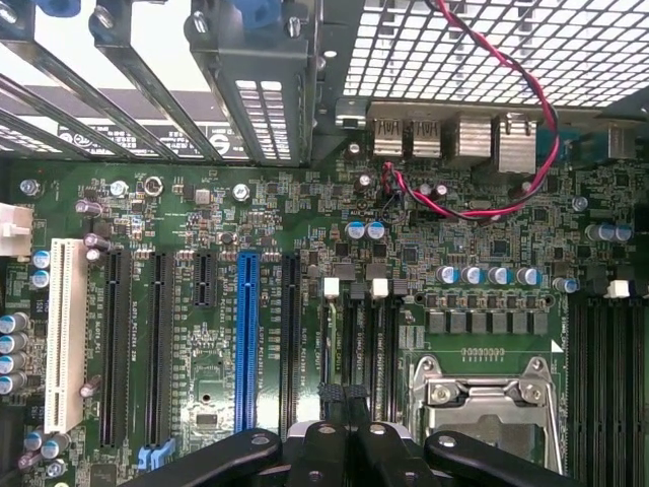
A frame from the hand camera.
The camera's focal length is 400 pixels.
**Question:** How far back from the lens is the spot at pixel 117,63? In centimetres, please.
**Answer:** Looks like 9.6 cm.

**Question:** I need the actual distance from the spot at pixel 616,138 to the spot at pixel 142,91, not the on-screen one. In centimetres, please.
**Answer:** About 19.7 cm, straight-line.

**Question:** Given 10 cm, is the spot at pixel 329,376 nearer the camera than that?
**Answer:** no

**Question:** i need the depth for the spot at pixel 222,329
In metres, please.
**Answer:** It's roughly 0.193 m from the lens.

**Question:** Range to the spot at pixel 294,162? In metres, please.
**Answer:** That's 0.189 m.

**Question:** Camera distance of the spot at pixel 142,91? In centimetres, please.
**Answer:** It's about 11.3 cm away.

